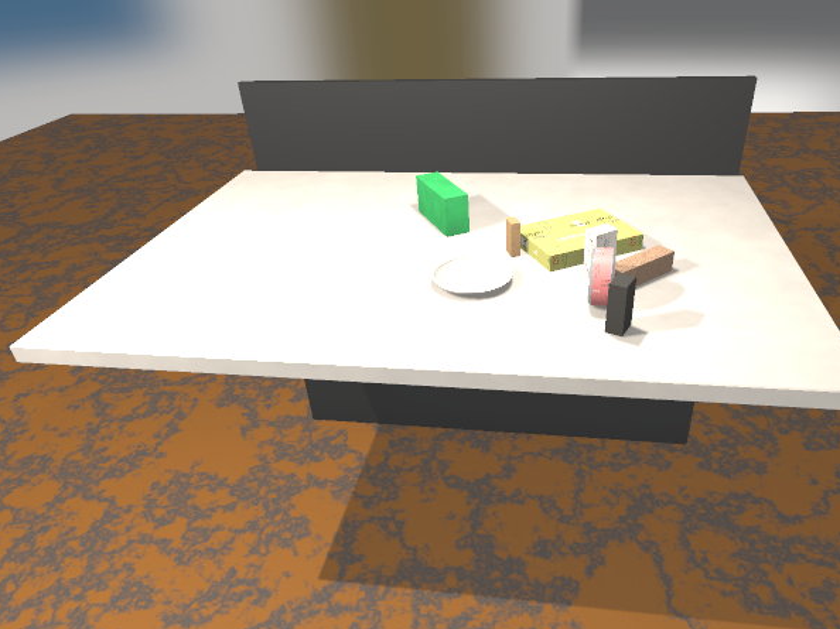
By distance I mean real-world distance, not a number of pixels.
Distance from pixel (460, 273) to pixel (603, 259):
25 cm
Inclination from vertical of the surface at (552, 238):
90°
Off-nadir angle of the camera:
59°
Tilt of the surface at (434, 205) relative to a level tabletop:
90°
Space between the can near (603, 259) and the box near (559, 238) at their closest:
8 cm
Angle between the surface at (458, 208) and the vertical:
0°
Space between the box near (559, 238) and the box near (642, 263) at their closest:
6 cm
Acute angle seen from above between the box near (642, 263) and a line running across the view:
31°
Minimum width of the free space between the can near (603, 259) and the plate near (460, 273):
12 cm
